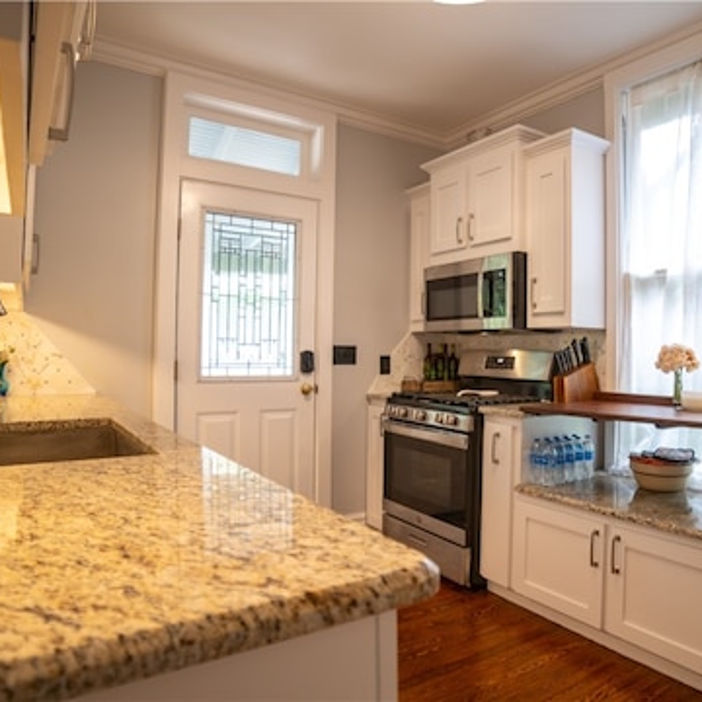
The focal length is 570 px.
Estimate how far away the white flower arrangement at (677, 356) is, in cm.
241.6
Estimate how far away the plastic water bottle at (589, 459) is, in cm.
274.8
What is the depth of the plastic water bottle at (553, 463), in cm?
261.1
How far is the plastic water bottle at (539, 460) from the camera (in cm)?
259.0
